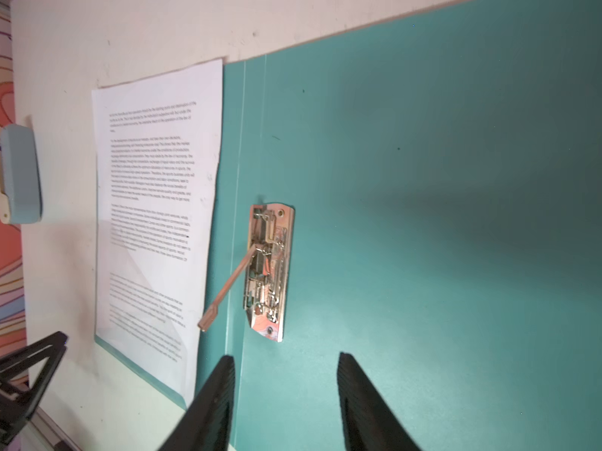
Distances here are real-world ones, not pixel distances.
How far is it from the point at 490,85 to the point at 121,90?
13.54 inches

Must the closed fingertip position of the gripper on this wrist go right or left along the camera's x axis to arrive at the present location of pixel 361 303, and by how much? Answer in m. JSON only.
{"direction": "right", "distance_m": 0.047}

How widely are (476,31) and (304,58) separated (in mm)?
98

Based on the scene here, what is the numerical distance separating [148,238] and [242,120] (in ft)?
0.534

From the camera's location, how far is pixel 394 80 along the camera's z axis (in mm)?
155

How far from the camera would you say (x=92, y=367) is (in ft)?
1.101

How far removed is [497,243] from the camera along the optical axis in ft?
0.451

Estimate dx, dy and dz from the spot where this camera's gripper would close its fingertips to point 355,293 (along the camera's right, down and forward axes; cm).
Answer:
(4.3, -0.8, 7.6)

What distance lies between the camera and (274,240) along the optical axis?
0.194 meters

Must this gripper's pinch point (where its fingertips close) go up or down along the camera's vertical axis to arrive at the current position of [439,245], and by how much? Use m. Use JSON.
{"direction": "up", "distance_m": 0.040}

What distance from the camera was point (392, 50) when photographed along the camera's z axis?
15.4 centimetres

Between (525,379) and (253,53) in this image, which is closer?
(525,379)

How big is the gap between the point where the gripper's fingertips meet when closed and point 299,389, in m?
0.117

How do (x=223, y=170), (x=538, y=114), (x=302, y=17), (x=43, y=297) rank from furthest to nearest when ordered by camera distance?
(x=43, y=297) → (x=223, y=170) → (x=302, y=17) → (x=538, y=114)

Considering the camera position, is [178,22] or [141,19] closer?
[178,22]

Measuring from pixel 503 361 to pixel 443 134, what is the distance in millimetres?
116

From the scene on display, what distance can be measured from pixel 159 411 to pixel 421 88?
0.369 meters

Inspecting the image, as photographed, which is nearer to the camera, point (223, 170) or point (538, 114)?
point (538, 114)

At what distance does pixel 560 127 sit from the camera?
0.126 metres

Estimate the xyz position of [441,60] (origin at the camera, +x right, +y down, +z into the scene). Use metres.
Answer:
(0.076, -0.085, 0.144)

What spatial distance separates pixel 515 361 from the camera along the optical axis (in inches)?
5.37

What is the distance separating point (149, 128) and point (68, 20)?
9.83 inches

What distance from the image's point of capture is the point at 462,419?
0.482 ft

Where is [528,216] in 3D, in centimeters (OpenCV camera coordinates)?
(11.0, -0.4, 13.2)

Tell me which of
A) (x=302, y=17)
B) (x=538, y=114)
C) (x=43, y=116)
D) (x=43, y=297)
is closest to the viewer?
(x=538, y=114)

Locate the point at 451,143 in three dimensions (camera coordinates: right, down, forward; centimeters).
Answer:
(8.1, -4.2, 14.4)

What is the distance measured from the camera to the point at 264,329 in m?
0.202
